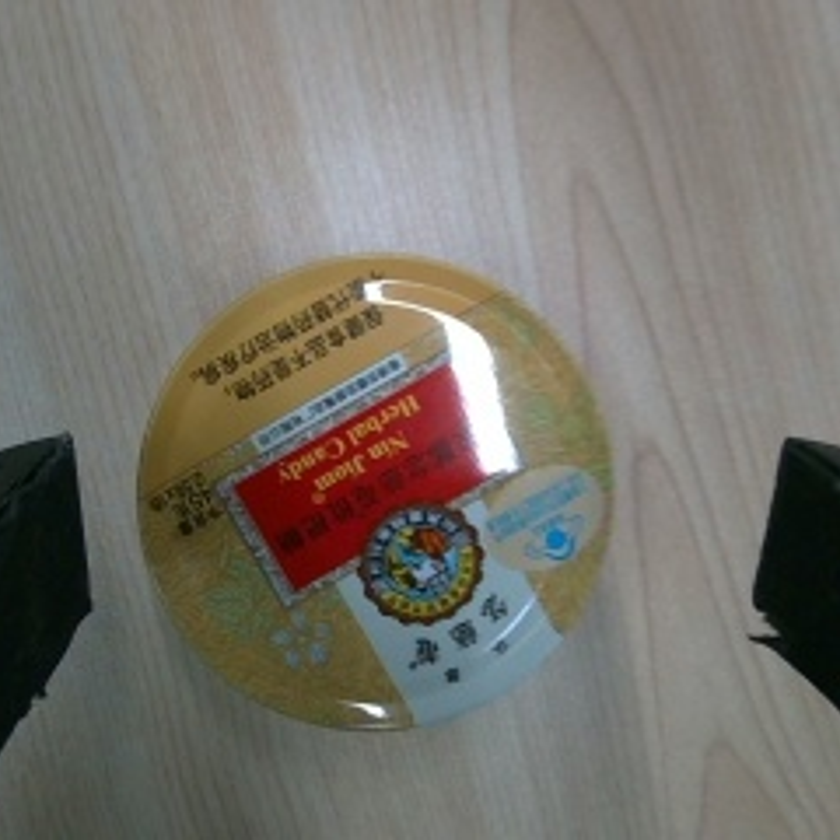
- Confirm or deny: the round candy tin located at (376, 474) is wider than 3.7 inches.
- No.
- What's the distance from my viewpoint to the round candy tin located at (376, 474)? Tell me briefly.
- Its depth is about 4.3 inches.
